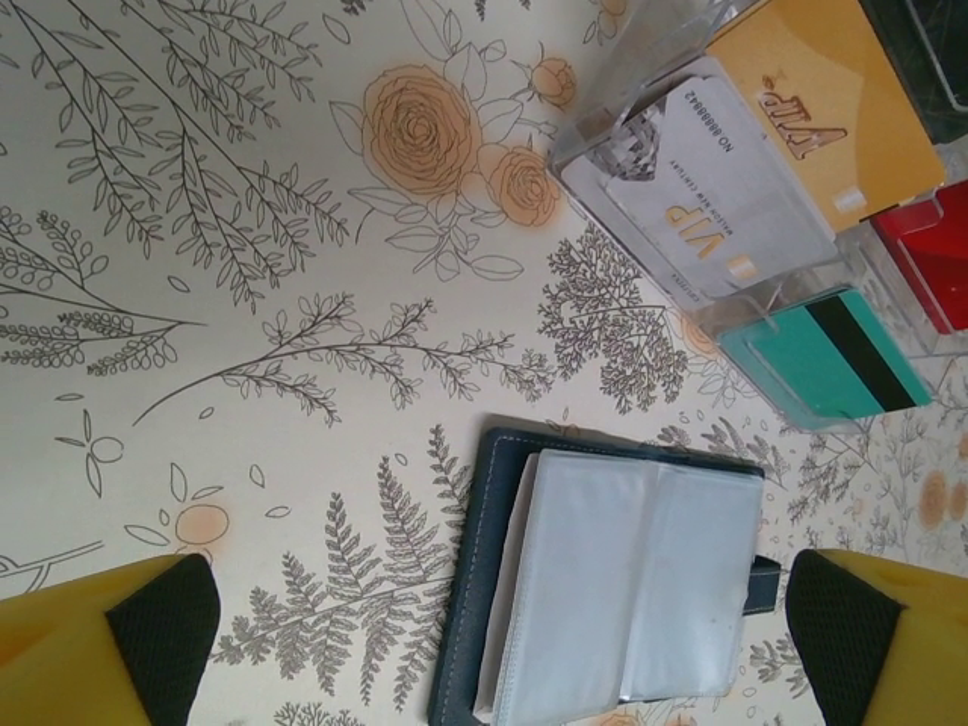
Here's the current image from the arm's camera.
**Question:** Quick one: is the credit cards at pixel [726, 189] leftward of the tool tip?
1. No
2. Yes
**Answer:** 1. No

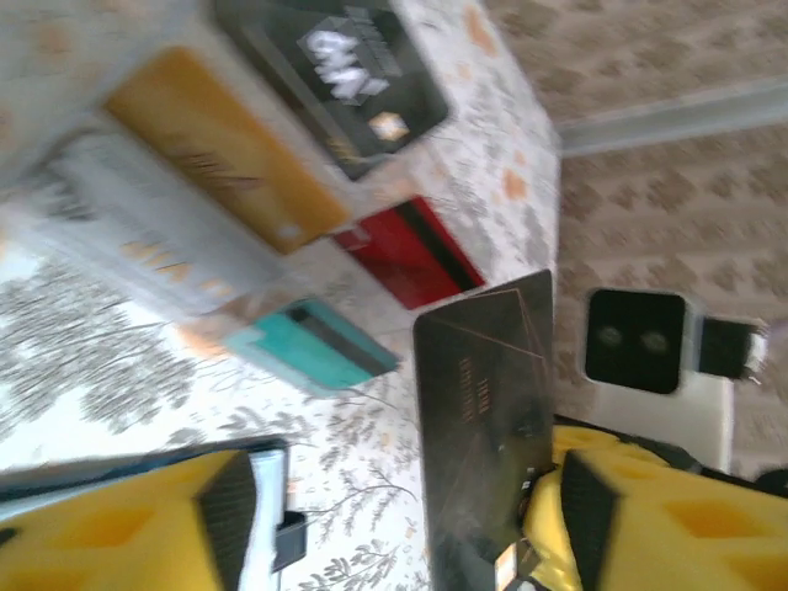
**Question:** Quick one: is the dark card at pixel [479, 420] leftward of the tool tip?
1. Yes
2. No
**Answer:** 2. No

